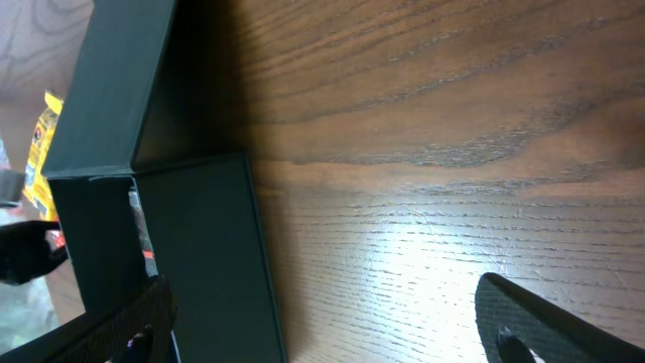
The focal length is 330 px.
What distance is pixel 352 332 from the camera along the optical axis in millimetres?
213

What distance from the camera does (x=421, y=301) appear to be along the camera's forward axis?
6.95 inches

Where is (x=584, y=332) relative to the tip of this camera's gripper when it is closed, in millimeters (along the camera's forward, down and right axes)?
(-34, -6, 50)

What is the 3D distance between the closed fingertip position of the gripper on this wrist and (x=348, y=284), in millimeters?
117

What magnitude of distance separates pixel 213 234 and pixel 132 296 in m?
0.14

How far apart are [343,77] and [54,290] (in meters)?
1.00

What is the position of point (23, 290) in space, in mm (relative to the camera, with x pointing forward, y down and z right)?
(1043, 356, -951)

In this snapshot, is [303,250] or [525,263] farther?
[303,250]

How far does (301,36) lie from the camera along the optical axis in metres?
0.19

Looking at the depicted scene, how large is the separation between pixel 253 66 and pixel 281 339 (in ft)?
0.67

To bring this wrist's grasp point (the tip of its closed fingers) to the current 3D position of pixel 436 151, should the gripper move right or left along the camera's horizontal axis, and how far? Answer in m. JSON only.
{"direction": "right", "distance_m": 0.055}

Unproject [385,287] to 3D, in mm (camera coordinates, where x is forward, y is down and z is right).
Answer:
(189, 62, 38)

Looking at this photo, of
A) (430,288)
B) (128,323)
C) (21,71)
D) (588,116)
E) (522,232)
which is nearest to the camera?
(128,323)

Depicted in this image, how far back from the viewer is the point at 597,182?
0.12m

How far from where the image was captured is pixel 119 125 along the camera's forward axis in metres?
0.20

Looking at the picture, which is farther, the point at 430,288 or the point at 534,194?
the point at 430,288

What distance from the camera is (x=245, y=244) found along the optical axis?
0.23 meters

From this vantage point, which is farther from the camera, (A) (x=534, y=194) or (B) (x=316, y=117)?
(B) (x=316, y=117)

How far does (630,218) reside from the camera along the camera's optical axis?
4.57 inches

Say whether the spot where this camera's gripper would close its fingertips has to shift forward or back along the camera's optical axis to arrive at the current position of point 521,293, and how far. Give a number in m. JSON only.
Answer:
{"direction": "back", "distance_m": 0.018}

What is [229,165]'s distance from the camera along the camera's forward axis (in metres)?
0.23

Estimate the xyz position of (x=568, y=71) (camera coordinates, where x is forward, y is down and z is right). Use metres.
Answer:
(0.118, -0.040, 0.091)

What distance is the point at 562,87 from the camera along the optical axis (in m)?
0.12

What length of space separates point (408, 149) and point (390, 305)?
9.2 cm

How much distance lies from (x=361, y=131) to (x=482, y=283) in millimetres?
104

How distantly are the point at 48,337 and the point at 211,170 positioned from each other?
15.9 cm

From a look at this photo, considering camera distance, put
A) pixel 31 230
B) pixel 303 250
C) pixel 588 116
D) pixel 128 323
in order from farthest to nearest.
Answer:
pixel 31 230 > pixel 303 250 > pixel 588 116 > pixel 128 323
